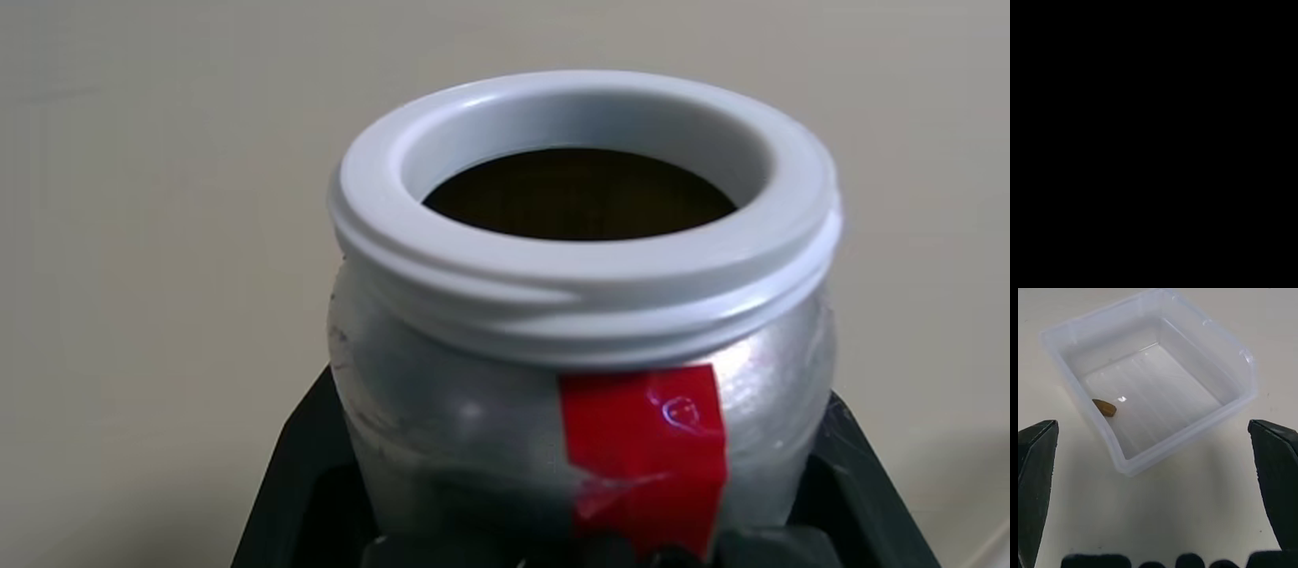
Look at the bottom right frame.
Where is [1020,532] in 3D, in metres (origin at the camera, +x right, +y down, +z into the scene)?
(-0.035, 0.026, 0.081)

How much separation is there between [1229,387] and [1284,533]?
0.137m

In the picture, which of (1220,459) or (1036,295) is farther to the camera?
(1036,295)

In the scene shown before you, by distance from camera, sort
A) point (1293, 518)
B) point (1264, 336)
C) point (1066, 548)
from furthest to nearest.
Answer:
point (1264, 336) > point (1066, 548) > point (1293, 518)

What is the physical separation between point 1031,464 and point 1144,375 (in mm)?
150

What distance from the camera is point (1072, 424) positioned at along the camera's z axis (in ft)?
0.693

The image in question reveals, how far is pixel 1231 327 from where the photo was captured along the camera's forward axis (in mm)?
267

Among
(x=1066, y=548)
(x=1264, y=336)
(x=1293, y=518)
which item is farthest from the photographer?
(x=1264, y=336)

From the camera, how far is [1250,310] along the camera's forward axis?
285 mm

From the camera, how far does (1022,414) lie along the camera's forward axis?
208 millimetres

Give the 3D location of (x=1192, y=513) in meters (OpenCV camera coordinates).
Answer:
(0.018, 0.046, 0.182)

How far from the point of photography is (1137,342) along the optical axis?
247 millimetres

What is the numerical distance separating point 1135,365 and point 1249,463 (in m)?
0.104

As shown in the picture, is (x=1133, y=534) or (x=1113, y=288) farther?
(x=1113, y=288)

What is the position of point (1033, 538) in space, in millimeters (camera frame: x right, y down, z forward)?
(-35, 31, 91)

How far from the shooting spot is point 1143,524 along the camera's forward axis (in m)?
0.177

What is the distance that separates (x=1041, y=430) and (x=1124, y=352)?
0.493ft

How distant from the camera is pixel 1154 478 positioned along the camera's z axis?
7.66 inches

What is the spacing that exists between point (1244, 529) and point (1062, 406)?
134mm

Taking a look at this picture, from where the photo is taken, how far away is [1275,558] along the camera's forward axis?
0.065 meters

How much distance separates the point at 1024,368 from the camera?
23.2 centimetres

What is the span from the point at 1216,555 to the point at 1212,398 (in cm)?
10.2

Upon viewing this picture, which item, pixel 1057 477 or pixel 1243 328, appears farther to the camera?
pixel 1243 328
